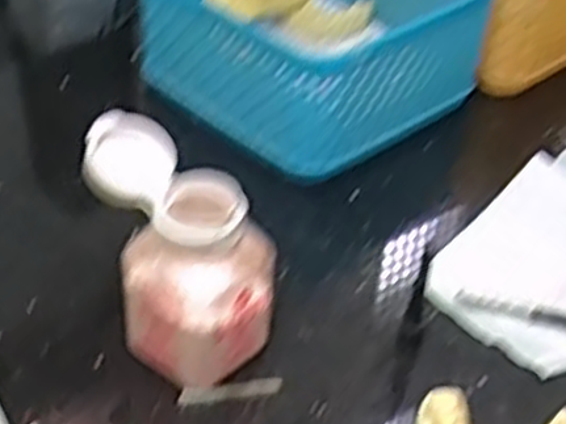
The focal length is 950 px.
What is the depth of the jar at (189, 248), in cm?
33.5
